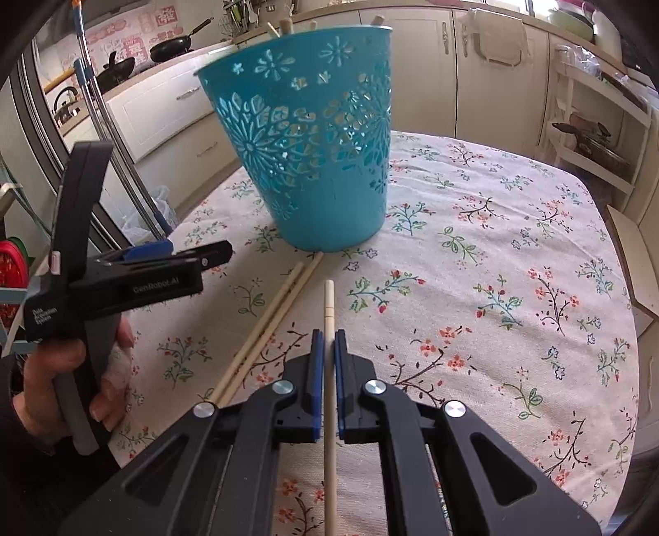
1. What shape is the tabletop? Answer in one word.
Round
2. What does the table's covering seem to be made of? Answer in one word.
Fabric
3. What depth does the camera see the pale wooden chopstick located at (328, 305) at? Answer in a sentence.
The camera sees the pale wooden chopstick located at (328, 305) at a depth of 13.7cm.
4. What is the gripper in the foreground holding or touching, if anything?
It is holding a thin, pale stick between its jaws.
